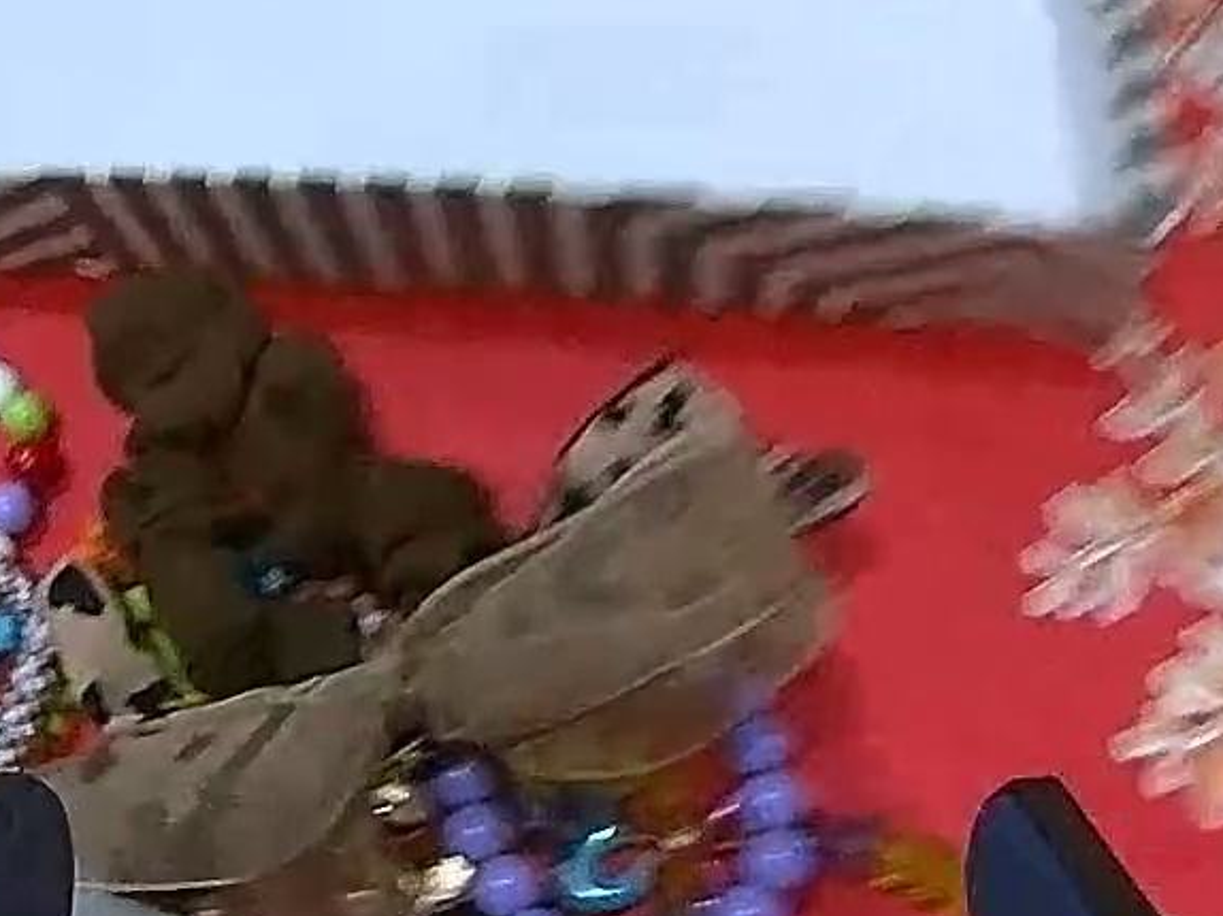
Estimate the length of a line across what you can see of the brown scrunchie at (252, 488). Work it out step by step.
Physical span ≈ 4.5 cm
Edges: (121, 559), (353, 375)
Apparent span = sqrt((353 - 121)^2 + (559 - 375)^2) = 296 px
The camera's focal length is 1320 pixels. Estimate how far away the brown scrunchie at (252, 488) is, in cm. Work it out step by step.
Distance = focal length * physical span / apparent span = 1320 * 4.5 / 296 = 20.1 cm
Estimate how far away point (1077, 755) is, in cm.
18.5
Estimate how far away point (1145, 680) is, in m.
0.188
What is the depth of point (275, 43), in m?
0.259
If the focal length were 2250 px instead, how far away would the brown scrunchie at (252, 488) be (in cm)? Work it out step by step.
Distance = focal length * physical span / apparent span = 2250 * 4.5 / 296 = 34.2 cm
